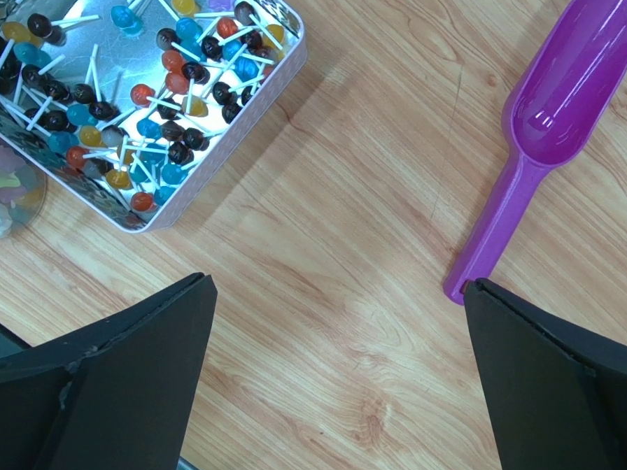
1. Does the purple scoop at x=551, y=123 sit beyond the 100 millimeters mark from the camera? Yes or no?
yes
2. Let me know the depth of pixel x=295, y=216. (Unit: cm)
33.3 centimeters
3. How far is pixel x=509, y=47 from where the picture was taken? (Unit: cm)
32.3 centimeters
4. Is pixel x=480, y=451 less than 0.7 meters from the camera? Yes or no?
yes
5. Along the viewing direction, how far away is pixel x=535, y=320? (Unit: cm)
9.6 centimeters
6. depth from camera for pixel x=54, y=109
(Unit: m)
0.316 meters
